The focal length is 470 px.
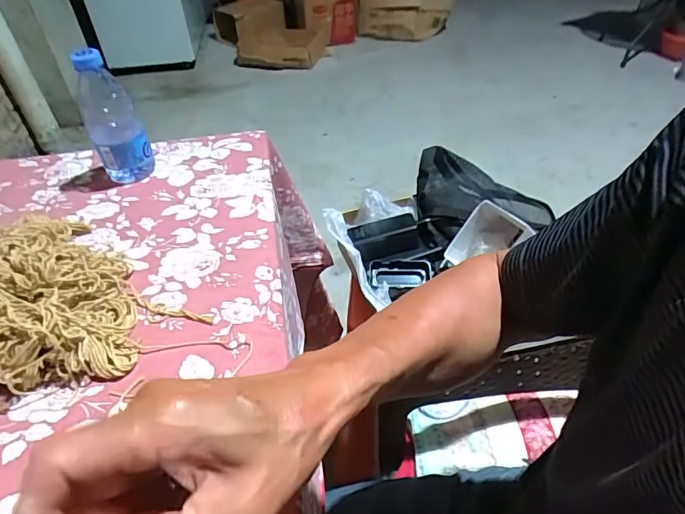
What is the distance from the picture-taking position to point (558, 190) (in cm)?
184.6

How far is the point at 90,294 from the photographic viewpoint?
0.438m

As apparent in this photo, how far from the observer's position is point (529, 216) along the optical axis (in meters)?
0.926

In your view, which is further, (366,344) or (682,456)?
(366,344)

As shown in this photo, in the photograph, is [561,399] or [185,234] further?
[561,399]

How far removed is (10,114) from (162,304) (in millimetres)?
2317

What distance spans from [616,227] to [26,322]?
0.446 metres

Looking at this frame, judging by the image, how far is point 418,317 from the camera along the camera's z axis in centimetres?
33.6

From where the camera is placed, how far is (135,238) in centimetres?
54.3

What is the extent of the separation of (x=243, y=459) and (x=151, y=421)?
0.138 feet

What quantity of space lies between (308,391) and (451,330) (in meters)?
0.137

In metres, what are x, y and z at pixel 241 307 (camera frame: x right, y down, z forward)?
(-0.098, 0.049, 0.458)

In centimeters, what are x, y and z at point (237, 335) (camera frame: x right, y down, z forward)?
(-9.7, 7.2, 43.2)

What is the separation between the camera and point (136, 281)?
19.25 inches

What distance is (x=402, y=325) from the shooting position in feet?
1.064

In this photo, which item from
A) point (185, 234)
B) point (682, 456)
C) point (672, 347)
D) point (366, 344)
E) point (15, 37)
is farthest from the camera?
point (15, 37)

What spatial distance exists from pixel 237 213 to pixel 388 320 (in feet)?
1.004

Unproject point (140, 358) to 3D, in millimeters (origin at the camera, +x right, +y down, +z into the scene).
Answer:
(-178, 90, 416)

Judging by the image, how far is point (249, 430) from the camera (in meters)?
0.209

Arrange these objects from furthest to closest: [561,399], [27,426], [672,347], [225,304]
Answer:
[561,399]
[225,304]
[27,426]
[672,347]

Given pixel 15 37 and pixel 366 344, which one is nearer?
pixel 366 344

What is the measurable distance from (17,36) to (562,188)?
260.9 cm

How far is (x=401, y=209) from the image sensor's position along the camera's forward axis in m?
0.884
